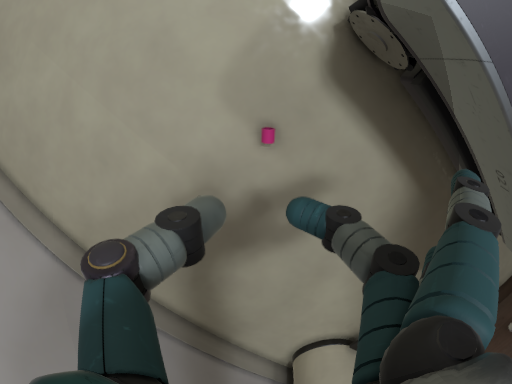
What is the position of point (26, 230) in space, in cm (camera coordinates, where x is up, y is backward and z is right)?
(-10.6, -51.4, -63.4)

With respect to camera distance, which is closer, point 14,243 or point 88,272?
point 88,272

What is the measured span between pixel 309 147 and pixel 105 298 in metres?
0.441

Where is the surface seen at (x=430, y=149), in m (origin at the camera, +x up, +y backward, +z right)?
(0.091, -0.465, 0.374)

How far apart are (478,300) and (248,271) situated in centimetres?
60.0

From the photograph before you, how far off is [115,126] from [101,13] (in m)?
0.245

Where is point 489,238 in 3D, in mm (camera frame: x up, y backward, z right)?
(-19, -75, 96)

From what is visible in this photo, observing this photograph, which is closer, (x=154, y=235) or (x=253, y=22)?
(x=154, y=235)

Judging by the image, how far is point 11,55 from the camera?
1.259 feet

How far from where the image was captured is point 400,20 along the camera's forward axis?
0.215 metres

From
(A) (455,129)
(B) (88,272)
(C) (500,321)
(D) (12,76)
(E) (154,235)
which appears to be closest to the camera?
(B) (88,272)

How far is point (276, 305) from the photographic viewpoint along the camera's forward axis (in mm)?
675

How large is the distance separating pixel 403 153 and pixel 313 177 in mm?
200

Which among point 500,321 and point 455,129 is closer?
point 455,129

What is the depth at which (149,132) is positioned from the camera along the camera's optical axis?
477mm

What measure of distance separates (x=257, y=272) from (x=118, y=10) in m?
0.664

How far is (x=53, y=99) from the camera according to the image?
44.3 centimetres

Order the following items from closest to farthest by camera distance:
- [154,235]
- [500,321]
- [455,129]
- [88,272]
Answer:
1. [88,272]
2. [154,235]
3. [455,129]
4. [500,321]

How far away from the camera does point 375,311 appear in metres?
0.098

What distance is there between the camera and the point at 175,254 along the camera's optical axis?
0.146 m

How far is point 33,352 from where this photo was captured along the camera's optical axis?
33.7 cm

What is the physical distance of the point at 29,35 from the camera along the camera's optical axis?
368 mm

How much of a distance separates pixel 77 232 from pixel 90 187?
0.172 meters
